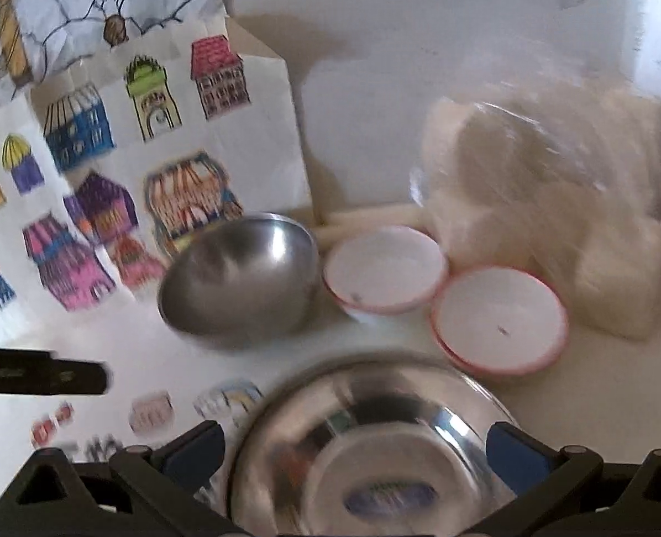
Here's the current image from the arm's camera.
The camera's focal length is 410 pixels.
In the real scene, the spot at pixel (424, 83) and the spot at pixel (607, 411) are separated by 265mm, point to point.
The image puts the spot at pixel (419, 382) at a depth of 225mm.
distance from the spot at pixel (485, 53) to the spot at pixel (603, 248) is roughly 172mm
Relative to the camera, the spot at pixel (465, 272) sits at a depth of 265mm.
The spot at pixel (424, 83) has a depth from the camera of 284mm.
